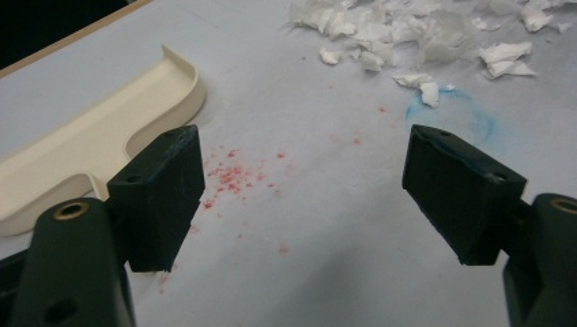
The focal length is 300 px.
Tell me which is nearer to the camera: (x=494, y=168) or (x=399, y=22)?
(x=494, y=168)

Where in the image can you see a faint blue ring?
(470,116)

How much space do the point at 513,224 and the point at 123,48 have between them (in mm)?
367

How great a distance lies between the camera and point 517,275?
68mm

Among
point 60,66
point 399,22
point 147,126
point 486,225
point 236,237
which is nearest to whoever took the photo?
point 486,225

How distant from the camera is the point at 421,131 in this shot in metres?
0.100

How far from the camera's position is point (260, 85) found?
22.4cm

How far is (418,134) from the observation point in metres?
0.100

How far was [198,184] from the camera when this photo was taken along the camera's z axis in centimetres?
10.6

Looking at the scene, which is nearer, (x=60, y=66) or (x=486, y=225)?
(x=486, y=225)

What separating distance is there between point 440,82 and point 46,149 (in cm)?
29.4

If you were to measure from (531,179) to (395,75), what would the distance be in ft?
0.328

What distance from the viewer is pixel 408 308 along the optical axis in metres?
0.117

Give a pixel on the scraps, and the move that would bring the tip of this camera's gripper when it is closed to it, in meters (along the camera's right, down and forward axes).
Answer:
(408,34), offset (0.083, -0.090, 0.107)

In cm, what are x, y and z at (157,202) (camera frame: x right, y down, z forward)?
(-3.4, 1.0, 7.6)

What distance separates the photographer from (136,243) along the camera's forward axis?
0.251 ft

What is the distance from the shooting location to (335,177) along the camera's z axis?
161mm

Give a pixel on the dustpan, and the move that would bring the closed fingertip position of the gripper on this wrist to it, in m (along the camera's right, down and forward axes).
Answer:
(89,136), offset (-0.161, -0.016, 0.122)

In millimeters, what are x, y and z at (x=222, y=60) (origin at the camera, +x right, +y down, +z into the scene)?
(-58, -90, 258)

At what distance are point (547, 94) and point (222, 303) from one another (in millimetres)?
205
